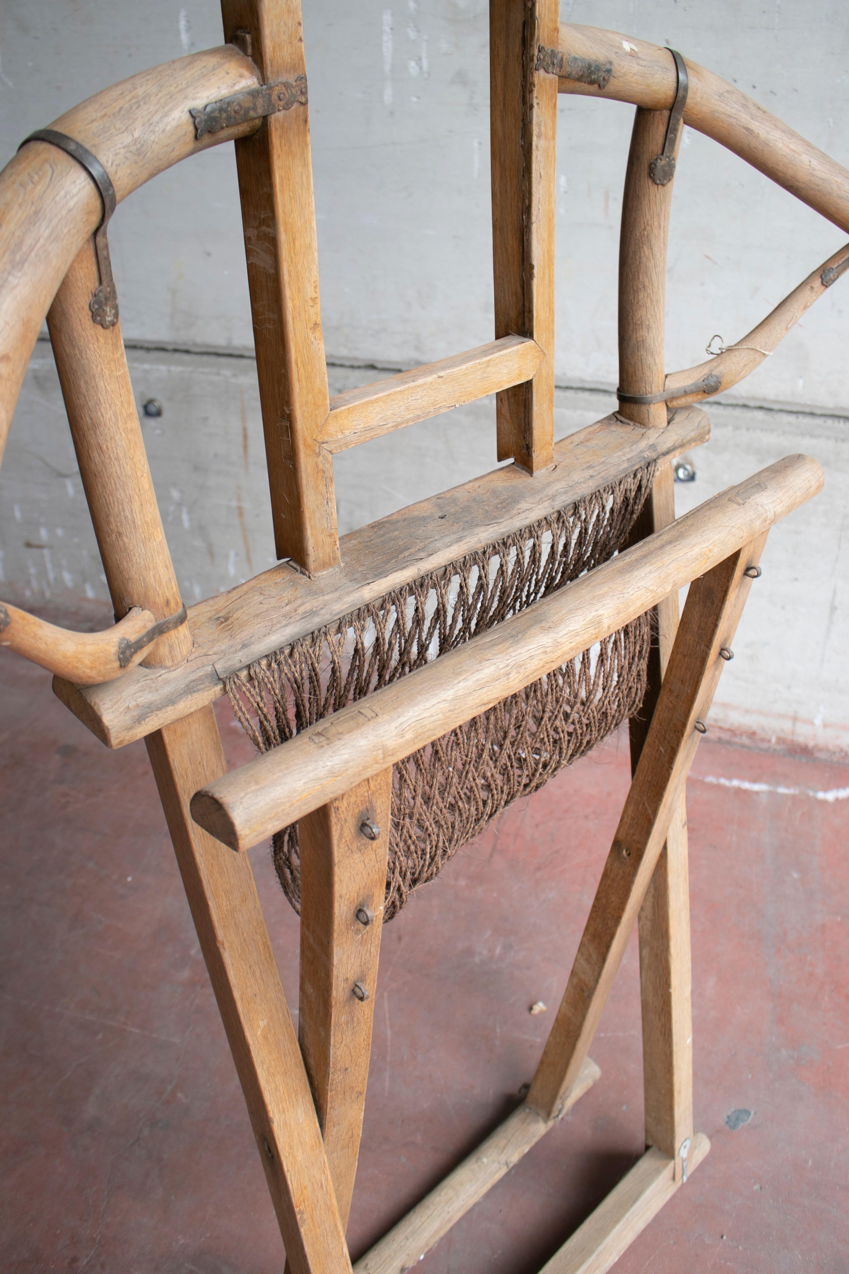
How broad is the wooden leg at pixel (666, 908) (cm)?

4.3

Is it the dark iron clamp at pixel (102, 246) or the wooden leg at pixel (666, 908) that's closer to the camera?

dark iron clamp

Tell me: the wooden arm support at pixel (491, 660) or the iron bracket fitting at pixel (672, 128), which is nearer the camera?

wooden arm support

